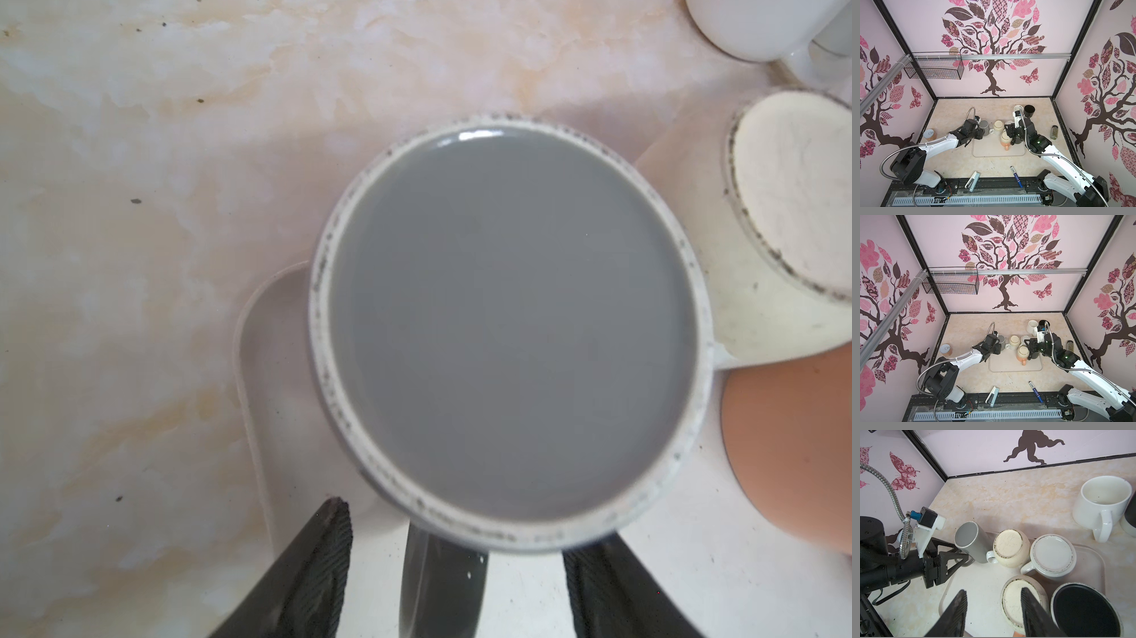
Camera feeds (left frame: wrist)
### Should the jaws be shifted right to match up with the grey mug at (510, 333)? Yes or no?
yes

